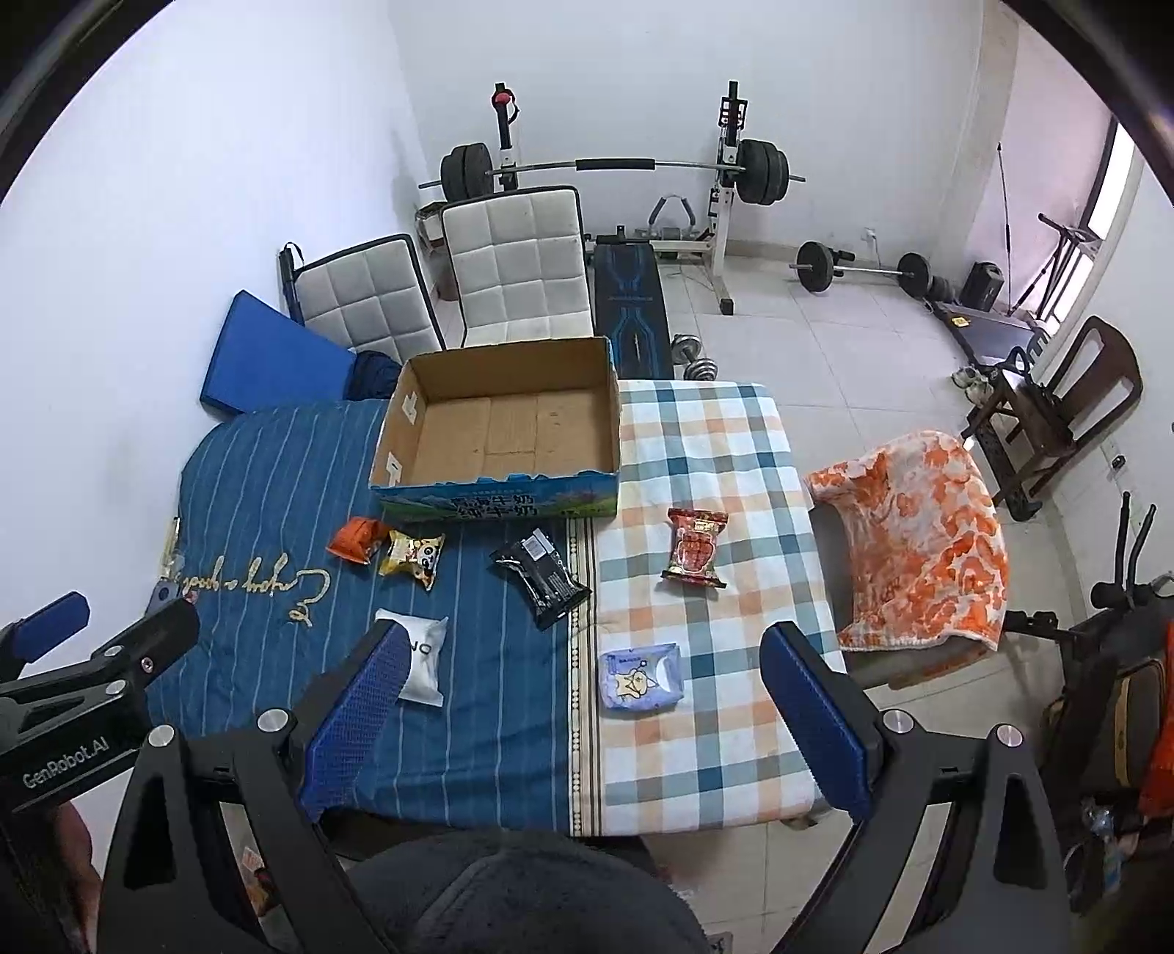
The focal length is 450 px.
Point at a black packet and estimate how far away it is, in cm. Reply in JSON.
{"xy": [544, 577], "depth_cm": 67.2}
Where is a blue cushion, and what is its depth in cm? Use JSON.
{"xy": [276, 360], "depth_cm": 99.3}
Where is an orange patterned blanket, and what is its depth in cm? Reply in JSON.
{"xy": [918, 536], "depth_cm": 63.8}
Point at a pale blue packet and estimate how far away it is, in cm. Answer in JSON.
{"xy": [643, 677], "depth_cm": 59.5}
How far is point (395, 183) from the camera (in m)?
1.657
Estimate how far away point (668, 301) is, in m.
2.170
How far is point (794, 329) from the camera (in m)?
2.060
